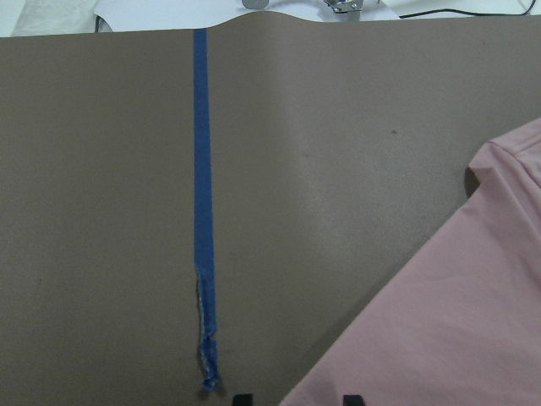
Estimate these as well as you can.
### How far is pixel (160, 303) from where the picture was taken?
18.8 centimeters

### Distance of the point at (456, 321) from camera < 10 centimeters?
nope

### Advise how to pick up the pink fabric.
Pinch its edge gently and lift slowly so it doesn't bunch up.

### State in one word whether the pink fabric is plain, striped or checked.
Plain

### Report the depth value at pixel (458, 196).
22.5 centimeters

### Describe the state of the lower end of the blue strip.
Crumpled and twisted

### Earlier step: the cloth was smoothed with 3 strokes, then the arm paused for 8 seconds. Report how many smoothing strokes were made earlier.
3 strokes

### what depth is pixel (204, 277) at
19.5 centimeters

